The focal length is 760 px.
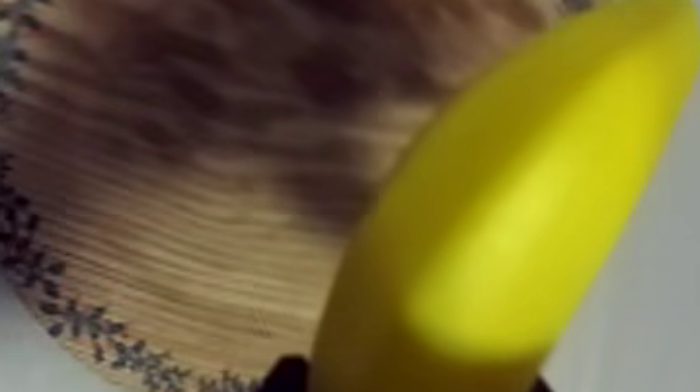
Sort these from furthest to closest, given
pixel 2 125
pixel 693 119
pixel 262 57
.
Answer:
1. pixel 693 119
2. pixel 262 57
3. pixel 2 125

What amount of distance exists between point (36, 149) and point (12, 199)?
0.077 ft

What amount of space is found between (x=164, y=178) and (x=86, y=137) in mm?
38

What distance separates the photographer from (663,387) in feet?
1.393

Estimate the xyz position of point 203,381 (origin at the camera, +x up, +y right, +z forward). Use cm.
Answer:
(-8.3, -6.7, 33.2)

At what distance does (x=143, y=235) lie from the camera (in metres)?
0.318

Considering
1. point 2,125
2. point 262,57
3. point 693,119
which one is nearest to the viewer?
point 2,125

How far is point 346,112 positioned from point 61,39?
0.127 m

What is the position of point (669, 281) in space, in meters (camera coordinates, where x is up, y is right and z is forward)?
(-0.049, 0.183, 0.406)

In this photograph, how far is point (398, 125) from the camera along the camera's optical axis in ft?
1.109

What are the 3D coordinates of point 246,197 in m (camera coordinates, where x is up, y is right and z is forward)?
(-0.001, -0.045, 0.327)

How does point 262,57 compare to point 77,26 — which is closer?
point 77,26

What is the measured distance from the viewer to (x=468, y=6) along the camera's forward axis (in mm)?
332

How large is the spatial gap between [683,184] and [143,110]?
0.935 feet

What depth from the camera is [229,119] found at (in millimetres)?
318

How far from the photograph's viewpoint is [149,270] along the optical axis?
12.61 inches

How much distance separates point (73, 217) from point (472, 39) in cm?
19.2

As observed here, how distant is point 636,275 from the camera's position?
0.397 metres

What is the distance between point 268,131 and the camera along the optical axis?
0.324m

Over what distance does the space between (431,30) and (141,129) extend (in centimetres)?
13.4

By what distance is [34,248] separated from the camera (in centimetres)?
30.0

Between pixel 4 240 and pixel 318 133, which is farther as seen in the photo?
pixel 318 133
